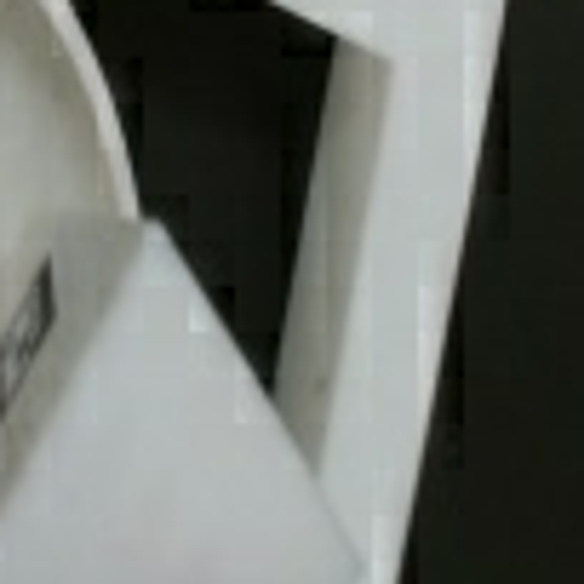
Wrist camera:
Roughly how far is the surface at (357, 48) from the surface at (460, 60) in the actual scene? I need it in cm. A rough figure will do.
approximately 2 cm
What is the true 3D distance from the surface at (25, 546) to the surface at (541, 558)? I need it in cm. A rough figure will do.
approximately 16 cm
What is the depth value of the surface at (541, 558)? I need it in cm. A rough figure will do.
approximately 23 cm
